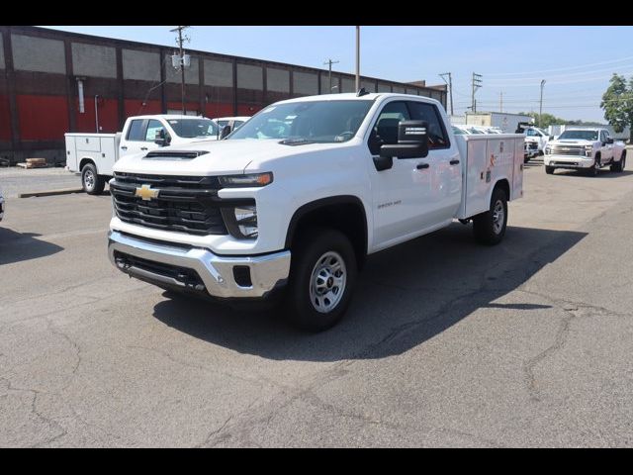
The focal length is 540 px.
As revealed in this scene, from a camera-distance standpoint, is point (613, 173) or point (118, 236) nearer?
point (118, 236)

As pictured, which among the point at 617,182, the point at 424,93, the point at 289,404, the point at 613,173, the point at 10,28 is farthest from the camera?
the point at 424,93

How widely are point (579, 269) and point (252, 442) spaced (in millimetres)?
5254

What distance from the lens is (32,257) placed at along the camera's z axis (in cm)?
747

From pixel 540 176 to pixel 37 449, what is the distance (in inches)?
816

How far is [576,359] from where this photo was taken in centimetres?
409

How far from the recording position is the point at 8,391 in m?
3.62

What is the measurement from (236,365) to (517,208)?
9.82 metres

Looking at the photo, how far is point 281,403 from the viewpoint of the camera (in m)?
3.46

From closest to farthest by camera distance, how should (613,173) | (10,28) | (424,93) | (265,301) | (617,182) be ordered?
(265,301) < (617,182) < (613,173) < (10,28) < (424,93)

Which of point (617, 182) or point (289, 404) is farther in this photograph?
point (617, 182)

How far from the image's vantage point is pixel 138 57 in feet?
136

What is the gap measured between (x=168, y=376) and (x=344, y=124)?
2.85 metres

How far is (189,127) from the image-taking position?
13.4 meters

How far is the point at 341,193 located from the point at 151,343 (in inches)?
78.1

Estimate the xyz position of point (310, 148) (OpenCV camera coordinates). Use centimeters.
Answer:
(-5, -73, 446)

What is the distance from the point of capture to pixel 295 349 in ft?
14.1

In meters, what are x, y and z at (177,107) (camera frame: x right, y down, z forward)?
(-11.35, -10.62, 44.44)

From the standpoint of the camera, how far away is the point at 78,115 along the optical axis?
125 ft

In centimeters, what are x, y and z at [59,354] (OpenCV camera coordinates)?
(-198, 91, 420)

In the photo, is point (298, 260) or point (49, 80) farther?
point (49, 80)

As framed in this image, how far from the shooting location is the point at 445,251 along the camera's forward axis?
772 centimetres

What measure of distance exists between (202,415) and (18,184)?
18128 millimetres
